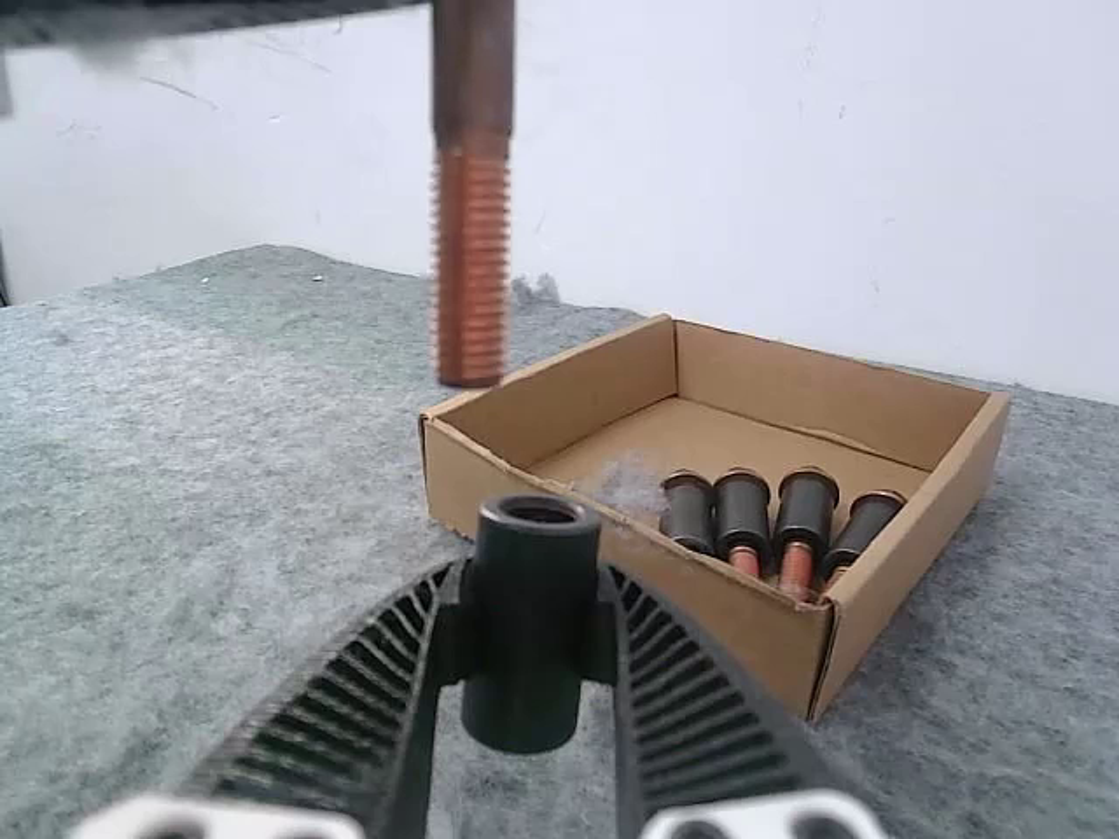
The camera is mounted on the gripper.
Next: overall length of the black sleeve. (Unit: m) Around 0.039m long.
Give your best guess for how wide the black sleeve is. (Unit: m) The black sleeve: about 0.020m.
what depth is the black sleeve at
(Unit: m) That's 0.116m.
